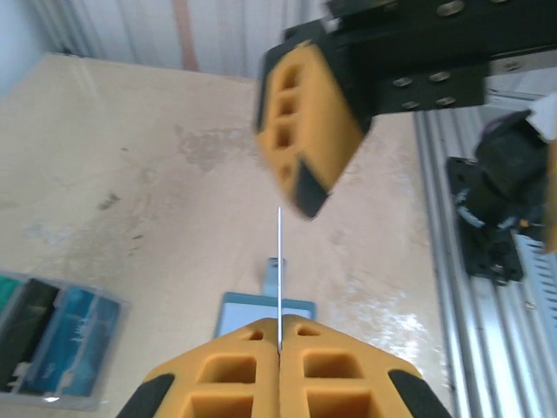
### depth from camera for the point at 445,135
0.57 m

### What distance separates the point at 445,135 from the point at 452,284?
0.28 m

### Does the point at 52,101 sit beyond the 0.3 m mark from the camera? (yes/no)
Yes

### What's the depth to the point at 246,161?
0.51 m

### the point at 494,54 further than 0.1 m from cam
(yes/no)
Yes

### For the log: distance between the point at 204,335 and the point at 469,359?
0.29 m

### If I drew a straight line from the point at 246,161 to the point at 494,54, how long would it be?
0.40 m

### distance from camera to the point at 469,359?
0.36 m

